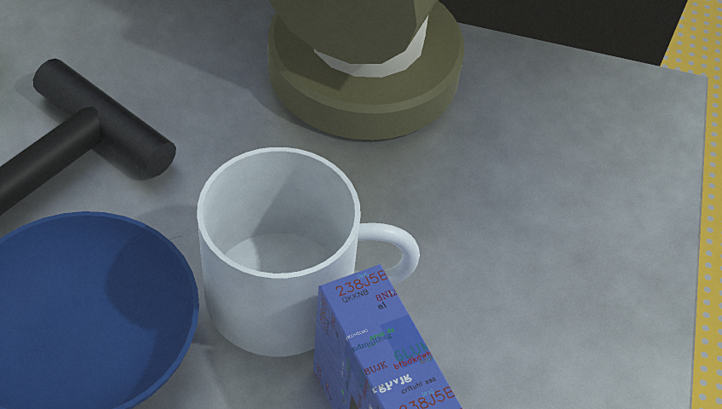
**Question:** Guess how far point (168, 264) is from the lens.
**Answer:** The photo places point (168, 264) at a depth of 61.1 cm.

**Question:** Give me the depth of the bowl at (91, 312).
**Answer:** The bowl at (91, 312) has a depth from the camera of 61.5 cm.

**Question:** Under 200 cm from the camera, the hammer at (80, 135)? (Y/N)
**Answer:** Y

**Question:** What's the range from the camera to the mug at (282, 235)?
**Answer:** The mug at (282, 235) has a depth from the camera of 65.7 cm.

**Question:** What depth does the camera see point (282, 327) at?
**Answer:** The range from the camera to point (282, 327) is 58.4 cm.

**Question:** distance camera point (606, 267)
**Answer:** The distance from the camera to point (606, 267) is 66.5 cm.

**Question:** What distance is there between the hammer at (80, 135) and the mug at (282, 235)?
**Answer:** The estimated distance from the mug at (282, 235) to the hammer at (80, 135) is 14.7 cm.

